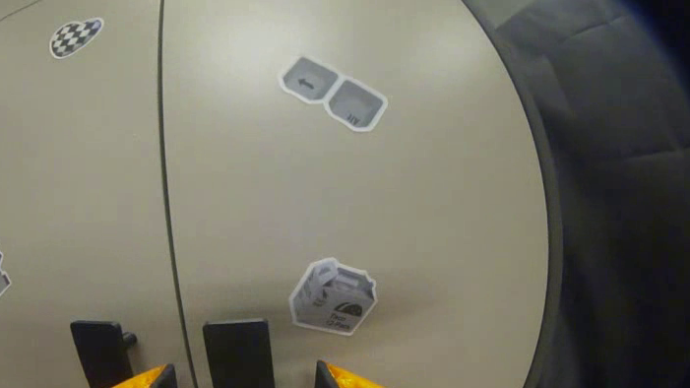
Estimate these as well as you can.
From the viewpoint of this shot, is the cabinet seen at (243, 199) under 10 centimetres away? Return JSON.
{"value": false}
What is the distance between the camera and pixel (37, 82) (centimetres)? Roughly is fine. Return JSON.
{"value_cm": 14}
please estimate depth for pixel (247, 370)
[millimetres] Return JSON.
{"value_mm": 122}
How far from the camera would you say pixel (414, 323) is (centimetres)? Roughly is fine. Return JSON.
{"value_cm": 17}
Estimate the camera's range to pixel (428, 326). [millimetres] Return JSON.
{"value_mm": 176}
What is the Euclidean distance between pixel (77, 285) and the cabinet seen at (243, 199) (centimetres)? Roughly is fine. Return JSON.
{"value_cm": 12}
